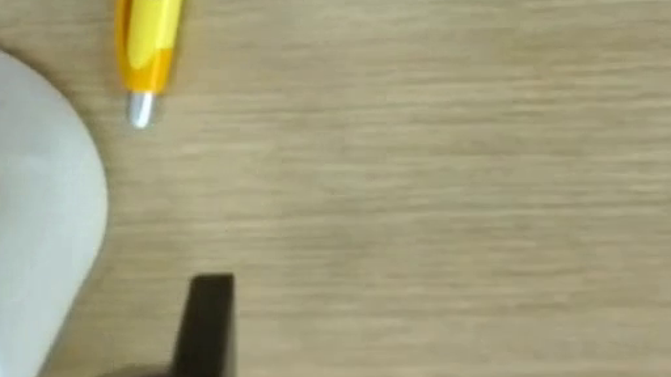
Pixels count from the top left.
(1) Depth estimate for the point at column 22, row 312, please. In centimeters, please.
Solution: Around 17.4 centimeters.
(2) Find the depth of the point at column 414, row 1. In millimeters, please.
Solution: Around 209 millimeters.
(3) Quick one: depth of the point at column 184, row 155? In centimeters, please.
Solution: Around 22.9 centimeters.
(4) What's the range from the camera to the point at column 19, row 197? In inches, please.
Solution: Around 7.2 inches.
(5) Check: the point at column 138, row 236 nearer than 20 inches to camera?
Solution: Yes.
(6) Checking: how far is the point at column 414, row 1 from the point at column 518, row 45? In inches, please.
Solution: Around 1.0 inches.
